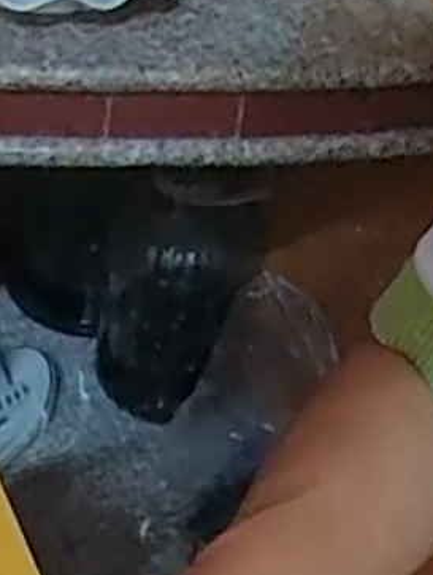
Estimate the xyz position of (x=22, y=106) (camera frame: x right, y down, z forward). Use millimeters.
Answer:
(-105, -98, 527)

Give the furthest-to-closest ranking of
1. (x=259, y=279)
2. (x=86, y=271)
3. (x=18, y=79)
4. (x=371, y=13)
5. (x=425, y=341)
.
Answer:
(x=86, y=271) → (x=259, y=279) → (x=371, y=13) → (x=18, y=79) → (x=425, y=341)

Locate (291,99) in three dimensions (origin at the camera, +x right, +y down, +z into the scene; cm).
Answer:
(4.2, -10.6, 55.3)

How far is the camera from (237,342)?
0.925 metres

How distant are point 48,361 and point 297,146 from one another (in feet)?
1.828

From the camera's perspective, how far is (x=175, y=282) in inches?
37.19

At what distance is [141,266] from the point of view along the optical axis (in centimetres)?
94.8

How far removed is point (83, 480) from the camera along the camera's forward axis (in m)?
0.969

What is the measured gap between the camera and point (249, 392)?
3.093 ft

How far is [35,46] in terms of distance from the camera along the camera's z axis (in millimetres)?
531

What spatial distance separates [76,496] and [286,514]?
2.263ft

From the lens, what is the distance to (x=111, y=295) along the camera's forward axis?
0.988 m

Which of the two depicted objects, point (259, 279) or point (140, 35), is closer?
point (140, 35)

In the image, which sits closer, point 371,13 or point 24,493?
point 371,13

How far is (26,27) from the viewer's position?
54.5cm

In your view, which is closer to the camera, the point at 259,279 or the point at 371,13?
the point at 371,13

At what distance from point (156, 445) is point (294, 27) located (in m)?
0.538

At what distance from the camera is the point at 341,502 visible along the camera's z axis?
1.028ft

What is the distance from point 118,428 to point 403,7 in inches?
21.99

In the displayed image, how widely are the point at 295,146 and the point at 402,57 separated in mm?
80

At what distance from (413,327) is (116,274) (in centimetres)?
61.5

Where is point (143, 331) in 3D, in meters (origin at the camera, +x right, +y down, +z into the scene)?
(-0.073, 0.044, 0.985)

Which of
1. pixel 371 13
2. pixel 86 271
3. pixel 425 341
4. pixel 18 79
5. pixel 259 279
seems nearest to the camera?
pixel 425 341
